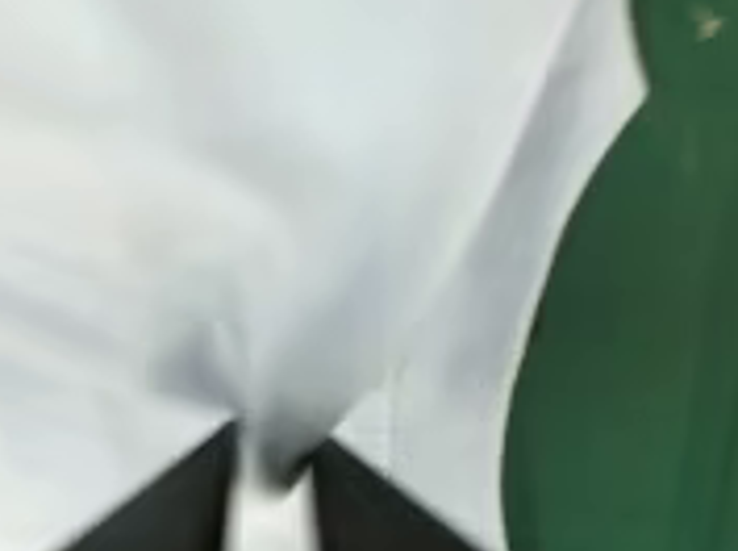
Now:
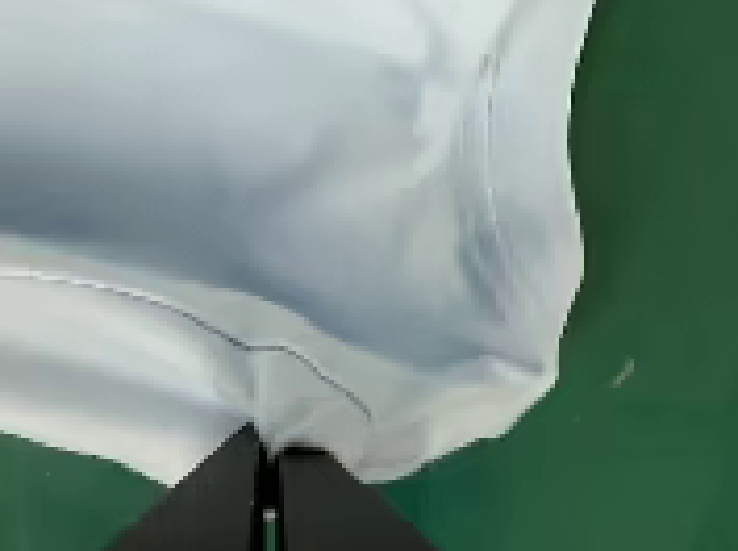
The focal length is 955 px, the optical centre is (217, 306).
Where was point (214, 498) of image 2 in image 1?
on the gripper
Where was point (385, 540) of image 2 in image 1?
on the gripper
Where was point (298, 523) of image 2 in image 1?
on the gripper
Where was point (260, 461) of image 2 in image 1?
on the gripper
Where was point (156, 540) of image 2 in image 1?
on the gripper
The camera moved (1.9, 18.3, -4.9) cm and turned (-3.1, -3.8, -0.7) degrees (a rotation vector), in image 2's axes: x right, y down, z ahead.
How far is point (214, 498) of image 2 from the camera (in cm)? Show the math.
Match in image 1: it moves with the camera, so can't triangulate
Estimated depth ≈ 13.3 cm
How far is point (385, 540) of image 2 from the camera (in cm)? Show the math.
Match in image 1: it moves with the camera, so can't triangulate
Estimated depth ≈ 11.8 cm
